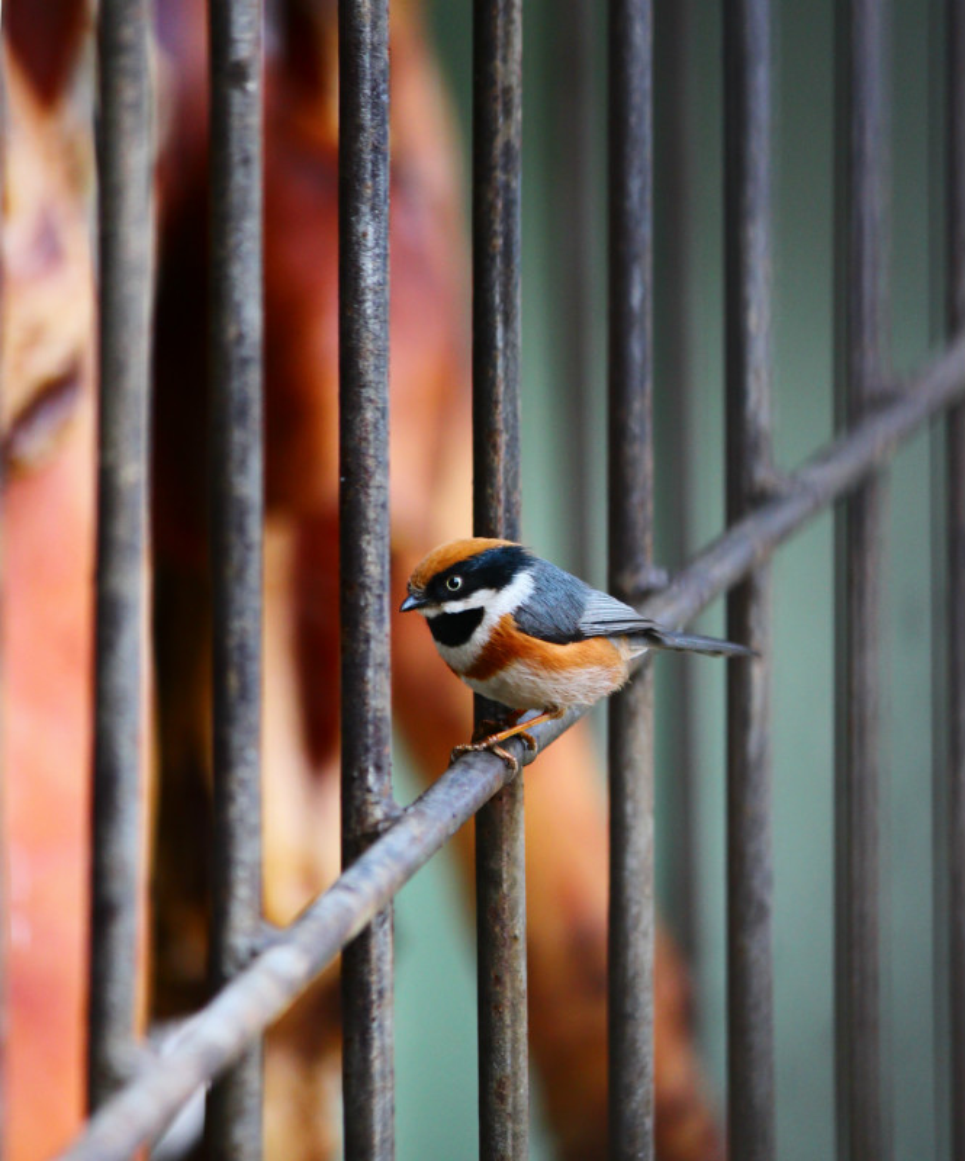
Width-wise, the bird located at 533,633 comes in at 53 mm.
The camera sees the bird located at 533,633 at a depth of 539 mm.
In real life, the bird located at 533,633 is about 94 mm long.
